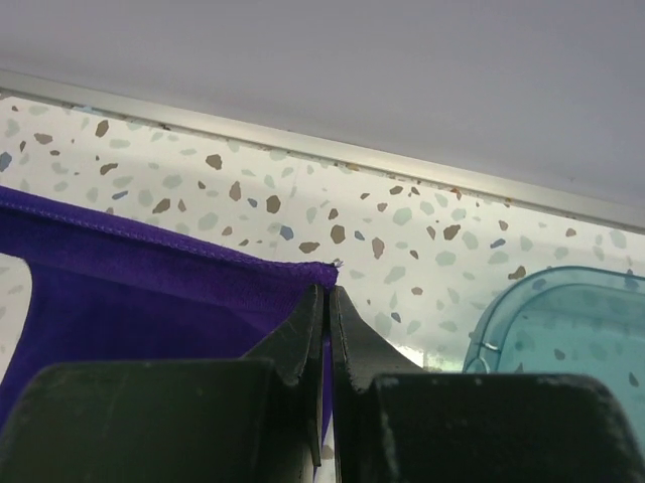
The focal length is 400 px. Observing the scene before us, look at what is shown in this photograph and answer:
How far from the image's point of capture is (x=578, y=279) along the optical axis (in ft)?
0.971

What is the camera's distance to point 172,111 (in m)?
0.422

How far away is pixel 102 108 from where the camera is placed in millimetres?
422

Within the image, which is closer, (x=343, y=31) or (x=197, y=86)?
(x=343, y=31)

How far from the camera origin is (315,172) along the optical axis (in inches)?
15.87

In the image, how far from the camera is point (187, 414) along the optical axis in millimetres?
31

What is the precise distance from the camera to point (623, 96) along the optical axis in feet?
0.917

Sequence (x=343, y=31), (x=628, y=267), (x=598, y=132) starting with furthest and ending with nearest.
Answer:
(x=628, y=267) → (x=598, y=132) → (x=343, y=31)

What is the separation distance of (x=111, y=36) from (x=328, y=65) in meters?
0.197

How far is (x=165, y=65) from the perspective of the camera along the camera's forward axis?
14.55 inches

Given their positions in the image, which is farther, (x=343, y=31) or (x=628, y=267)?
(x=628, y=267)

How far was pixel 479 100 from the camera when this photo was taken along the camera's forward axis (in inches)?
12.46

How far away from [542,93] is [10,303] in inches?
19.52

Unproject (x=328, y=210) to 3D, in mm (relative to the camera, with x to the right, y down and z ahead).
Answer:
(-2, -36, 393)

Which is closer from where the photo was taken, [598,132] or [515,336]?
[598,132]

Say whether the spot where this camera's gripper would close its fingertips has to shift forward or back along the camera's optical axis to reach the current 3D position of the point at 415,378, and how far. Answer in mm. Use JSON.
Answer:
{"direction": "back", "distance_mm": 116}

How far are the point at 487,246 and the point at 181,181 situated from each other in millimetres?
310

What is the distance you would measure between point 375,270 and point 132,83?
1.043ft

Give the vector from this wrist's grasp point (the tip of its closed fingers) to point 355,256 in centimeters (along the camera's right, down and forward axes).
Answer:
(2.5, -1.0, 23.3)

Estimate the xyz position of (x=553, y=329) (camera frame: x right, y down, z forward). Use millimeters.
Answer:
(208, 76, 365)

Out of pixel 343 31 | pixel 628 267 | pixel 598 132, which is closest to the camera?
pixel 343 31

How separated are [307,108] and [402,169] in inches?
4.44

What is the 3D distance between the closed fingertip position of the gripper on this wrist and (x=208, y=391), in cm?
11.8

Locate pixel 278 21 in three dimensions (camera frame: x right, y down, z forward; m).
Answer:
(-0.038, -0.165, 0.286)

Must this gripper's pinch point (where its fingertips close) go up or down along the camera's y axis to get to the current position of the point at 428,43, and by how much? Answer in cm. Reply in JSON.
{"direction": "up", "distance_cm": 16.0}

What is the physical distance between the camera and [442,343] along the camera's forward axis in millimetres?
363

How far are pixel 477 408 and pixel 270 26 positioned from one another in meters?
0.322
